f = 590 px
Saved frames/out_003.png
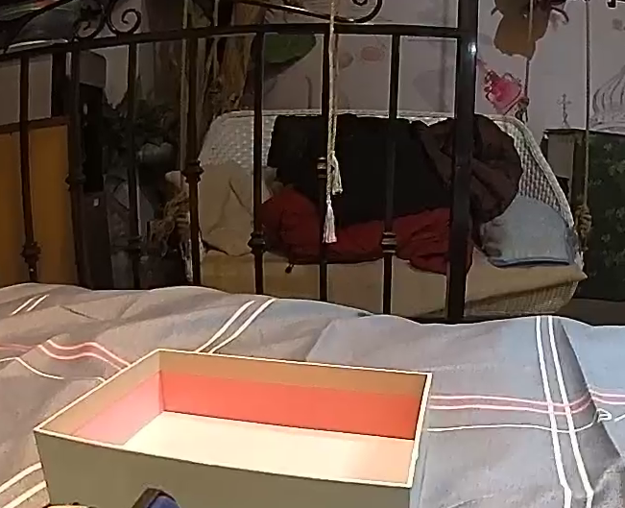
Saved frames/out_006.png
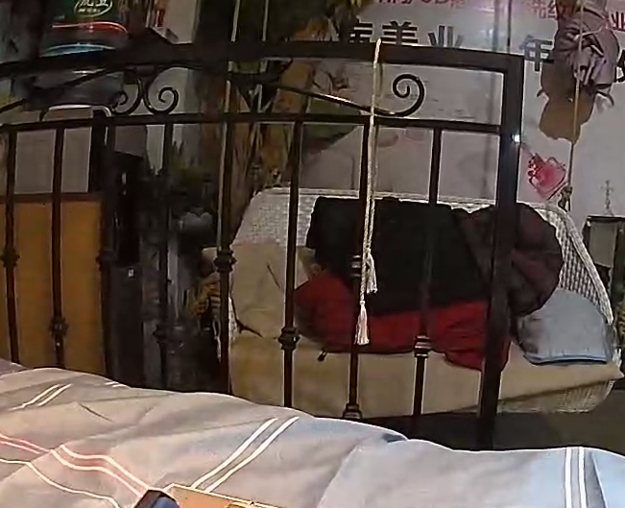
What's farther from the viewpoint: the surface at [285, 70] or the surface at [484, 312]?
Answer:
the surface at [285, 70]
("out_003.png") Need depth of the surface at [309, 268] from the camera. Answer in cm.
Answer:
150 cm
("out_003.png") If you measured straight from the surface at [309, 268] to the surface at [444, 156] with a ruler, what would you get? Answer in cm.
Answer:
56 cm
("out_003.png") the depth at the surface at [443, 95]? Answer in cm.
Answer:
263 cm
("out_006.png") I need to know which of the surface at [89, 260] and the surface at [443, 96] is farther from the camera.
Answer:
the surface at [443, 96]
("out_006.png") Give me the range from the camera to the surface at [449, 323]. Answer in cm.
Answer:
150 cm
